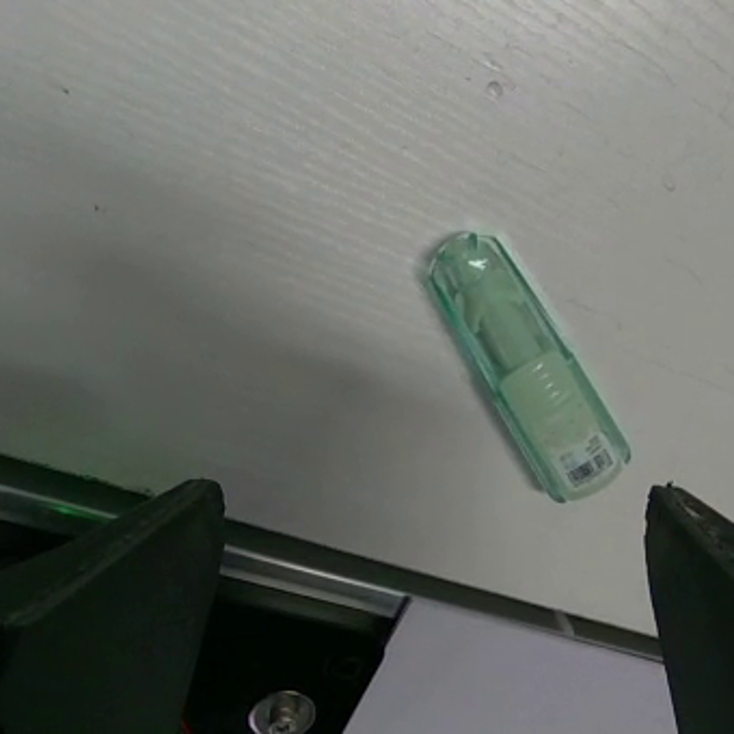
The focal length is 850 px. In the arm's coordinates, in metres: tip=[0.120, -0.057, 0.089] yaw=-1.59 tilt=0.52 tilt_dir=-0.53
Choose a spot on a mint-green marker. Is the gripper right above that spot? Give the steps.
Mint-green marker: pixel (525, 372)
Spot straight below the gripper: (358, 341)
Gap right in the picture: about 0.042 m
Gap up in the picture: about -0.009 m
Picture right, in the arm's axes = (cos(yaw), sin(yaw)) = (cos(-1.59), sin(-1.59)) = (-0.019, -1.000)
Picture up, in the arm's axes = (-sin(yaw), cos(yaw)) = (1.000, -0.019)
Move = gap right * picture right + gap up * picture up = 0.042 * (-0.019, -1.000) + (-0.009) * (1.000, -0.019) = (-0.010, -0.042) m
Goal = tip + move = (0.120, -0.057) + (-0.010, -0.042) = (0.110, -0.099) m
Distance to move = sqrt((-0.010)^2 + (-0.042)^2) = 0.043 m
Lined up (within 0.02 m)? 0.043 >= 0.02, so no
